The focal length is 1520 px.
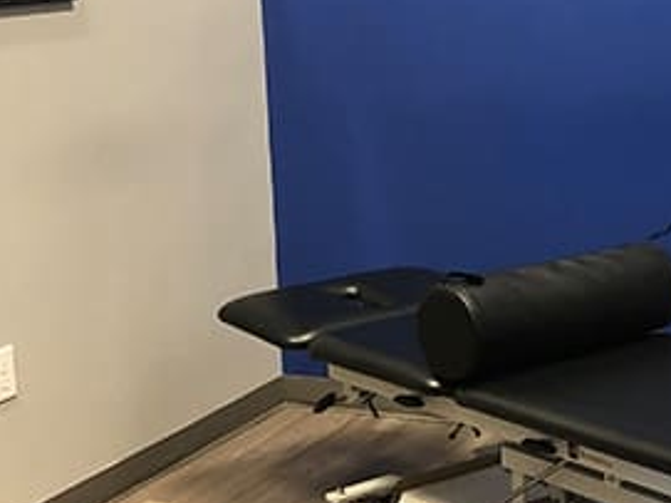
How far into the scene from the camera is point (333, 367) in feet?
10.6

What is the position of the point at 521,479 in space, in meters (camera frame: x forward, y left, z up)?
(2.97, -0.37, -0.45)

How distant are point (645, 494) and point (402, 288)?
109 cm

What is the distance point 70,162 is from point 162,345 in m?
0.57

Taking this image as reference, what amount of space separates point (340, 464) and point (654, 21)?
4.40 ft

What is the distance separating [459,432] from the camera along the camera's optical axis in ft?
12.6

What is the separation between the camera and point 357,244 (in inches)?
165

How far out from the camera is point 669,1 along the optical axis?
12.0 feet

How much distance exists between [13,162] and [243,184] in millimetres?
935

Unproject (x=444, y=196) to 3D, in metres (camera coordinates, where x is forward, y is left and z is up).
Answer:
(4.05, -0.29, 0.14)

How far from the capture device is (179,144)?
12.7 ft

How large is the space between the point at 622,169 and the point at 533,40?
399mm

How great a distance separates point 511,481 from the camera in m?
3.20

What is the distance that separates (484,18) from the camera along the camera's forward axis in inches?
154

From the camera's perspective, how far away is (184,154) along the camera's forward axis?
389 centimetres

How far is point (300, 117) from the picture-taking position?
4.19 meters

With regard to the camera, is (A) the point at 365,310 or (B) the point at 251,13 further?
(B) the point at 251,13

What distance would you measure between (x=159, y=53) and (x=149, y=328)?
669mm

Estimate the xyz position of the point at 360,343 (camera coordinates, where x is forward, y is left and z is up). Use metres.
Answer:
(3.17, -0.05, -0.19)
